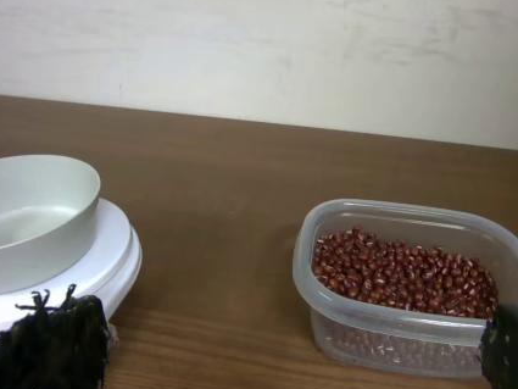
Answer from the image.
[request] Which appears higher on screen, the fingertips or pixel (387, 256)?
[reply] pixel (387, 256)
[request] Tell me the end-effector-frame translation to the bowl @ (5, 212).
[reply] left: 9.3 in; down: 3.4 in; forward: 7.8 in
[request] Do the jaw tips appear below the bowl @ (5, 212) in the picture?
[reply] yep
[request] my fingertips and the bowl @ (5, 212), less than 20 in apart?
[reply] yep
